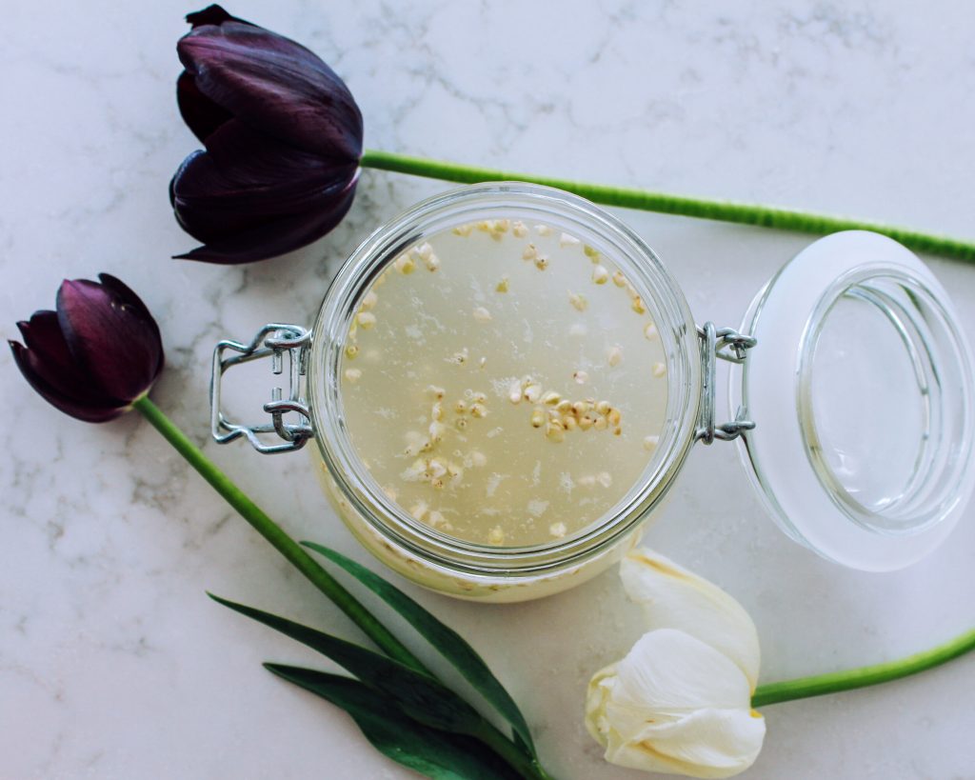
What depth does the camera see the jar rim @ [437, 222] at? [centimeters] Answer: 36.2 cm
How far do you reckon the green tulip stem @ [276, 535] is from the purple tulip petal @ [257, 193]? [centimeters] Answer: 9.8 cm
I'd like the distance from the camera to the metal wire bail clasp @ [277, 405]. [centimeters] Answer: 35.1 cm
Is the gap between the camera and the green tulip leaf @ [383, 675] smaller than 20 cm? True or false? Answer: False
